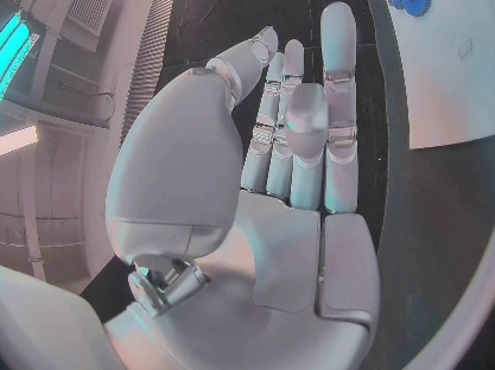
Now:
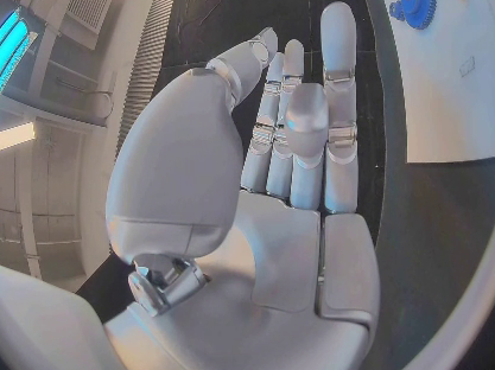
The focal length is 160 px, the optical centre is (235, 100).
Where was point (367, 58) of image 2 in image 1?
[367, 52]
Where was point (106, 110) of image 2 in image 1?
[108, 112]
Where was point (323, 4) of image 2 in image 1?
[323, 0]
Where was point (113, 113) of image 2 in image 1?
[115, 114]
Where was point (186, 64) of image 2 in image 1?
[187, 63]
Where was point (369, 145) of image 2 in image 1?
[371, 138]
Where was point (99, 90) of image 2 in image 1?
[100, 92]
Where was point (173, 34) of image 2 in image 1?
[174, 34]
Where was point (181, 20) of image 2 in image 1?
[181, 20]
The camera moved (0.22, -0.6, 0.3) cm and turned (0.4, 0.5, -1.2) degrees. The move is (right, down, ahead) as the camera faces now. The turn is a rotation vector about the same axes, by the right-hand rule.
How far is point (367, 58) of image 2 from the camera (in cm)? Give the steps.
Match in image 1: (367, 52)
Lens distortion: too large to triangulate
Depth by eye ≈ 61.4 cm
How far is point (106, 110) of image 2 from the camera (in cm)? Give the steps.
Match in image 1: (108, 112)
Lens distortion: too large to triangulate
Depth by eye ≈ 145.2 cm
